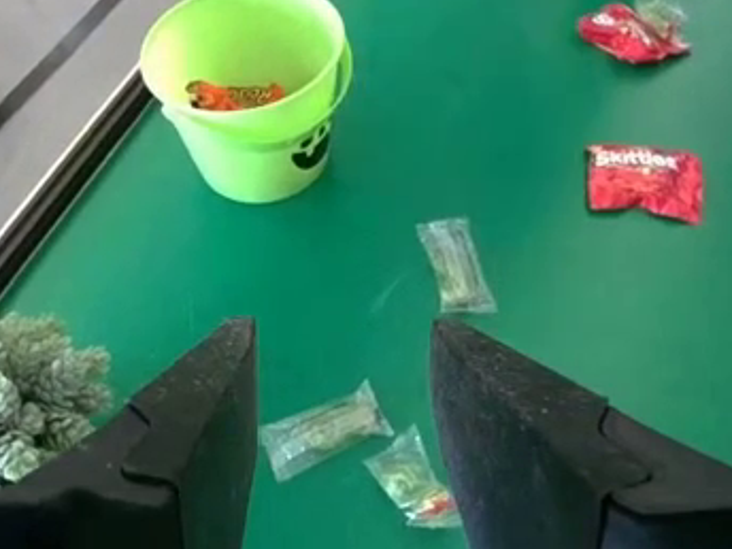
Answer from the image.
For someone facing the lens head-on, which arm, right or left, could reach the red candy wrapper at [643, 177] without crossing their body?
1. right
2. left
2.
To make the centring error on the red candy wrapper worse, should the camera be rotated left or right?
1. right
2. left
2.
